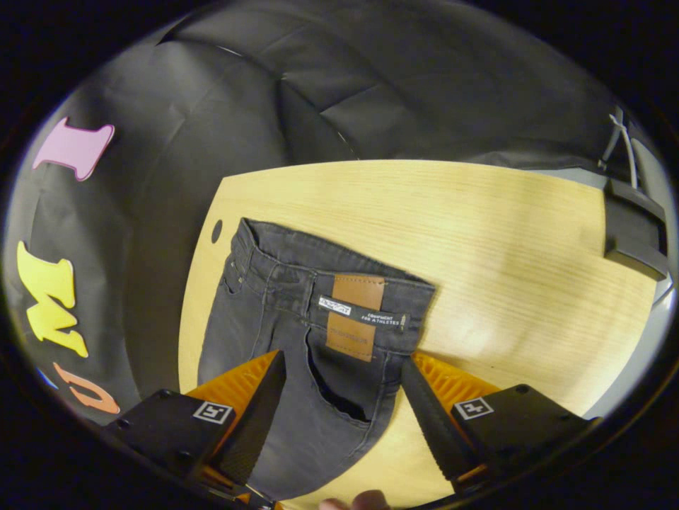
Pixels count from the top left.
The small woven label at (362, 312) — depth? The camera is 6.3 inches from the small woven label at (362, 312).
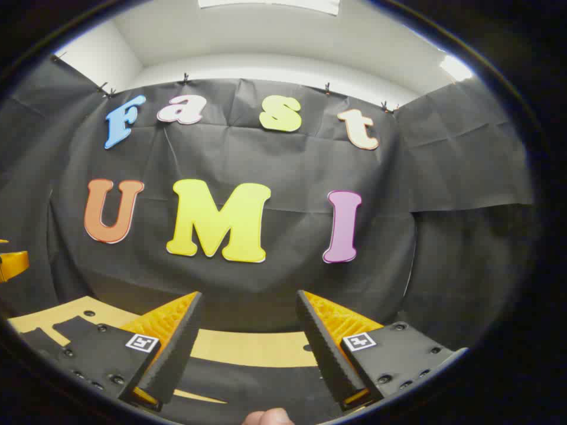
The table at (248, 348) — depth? The camera is 19.7 inches from the table at (248, 348).
